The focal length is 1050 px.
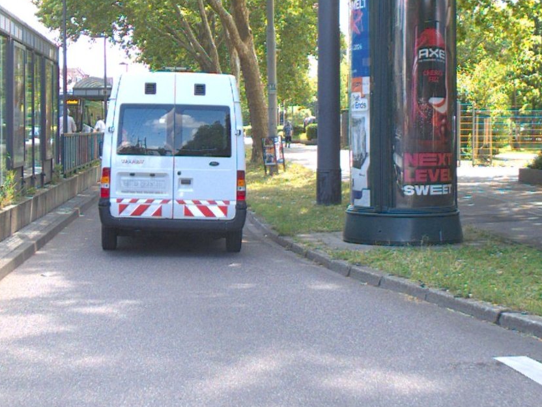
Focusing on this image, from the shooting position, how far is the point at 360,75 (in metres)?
14.7

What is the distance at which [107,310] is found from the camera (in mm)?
9287

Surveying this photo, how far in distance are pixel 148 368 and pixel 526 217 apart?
11639 mm

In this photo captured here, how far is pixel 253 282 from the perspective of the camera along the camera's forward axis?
11.3 m

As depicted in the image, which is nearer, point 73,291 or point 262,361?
point 262,361

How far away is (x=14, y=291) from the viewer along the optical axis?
10316mm

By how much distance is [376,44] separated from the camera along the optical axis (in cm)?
1431

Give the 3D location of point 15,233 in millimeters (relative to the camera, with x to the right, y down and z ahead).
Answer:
(-3582, 400, 14583)

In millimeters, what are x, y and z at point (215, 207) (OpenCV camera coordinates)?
(-685, 52, 13109)

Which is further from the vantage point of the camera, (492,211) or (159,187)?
(492,211)

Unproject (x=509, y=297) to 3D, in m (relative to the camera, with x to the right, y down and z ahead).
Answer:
(2.06, 0.77, 9.40)

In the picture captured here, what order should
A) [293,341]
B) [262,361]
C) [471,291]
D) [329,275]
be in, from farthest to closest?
[329,275] > [471,291] > [293,341] > [262,361]

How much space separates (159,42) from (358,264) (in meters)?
63.2

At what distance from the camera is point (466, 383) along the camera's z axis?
6803 millimetres

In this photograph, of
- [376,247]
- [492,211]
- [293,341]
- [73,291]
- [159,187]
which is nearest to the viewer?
[293,341]

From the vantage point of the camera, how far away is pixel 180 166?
1304 cm

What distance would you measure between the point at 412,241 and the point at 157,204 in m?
3.53

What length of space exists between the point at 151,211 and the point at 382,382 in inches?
261

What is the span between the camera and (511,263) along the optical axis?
1158 cm

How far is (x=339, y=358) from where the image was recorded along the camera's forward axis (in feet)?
24.4

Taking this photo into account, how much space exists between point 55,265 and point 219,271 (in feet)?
6.56

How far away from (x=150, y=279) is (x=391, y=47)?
4.98 m
